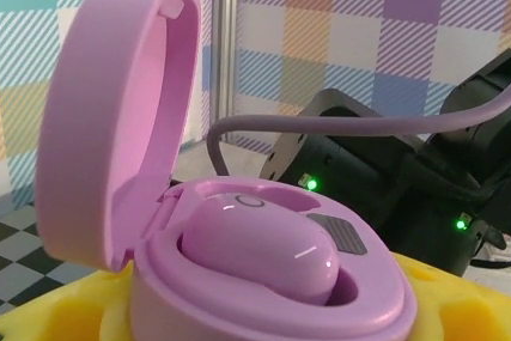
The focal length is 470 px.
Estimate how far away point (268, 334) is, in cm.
5.2
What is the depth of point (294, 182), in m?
0.233
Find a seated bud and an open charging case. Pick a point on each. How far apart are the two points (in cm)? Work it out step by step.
Seated bud: pixel (256, 255), depth ≈ 6.0 cm
Open charging case: pixel (251, 298), depth ≈ 5.5 cm
Offset across the image ≈ 0.3 cm
Depth offset = 6.0 − 5.5 = 0.5 cm
Total distance = √(offset across the image² + depth offset²) = √(0.3² + 0.5²) = 0.6 cm
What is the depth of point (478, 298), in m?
0.068
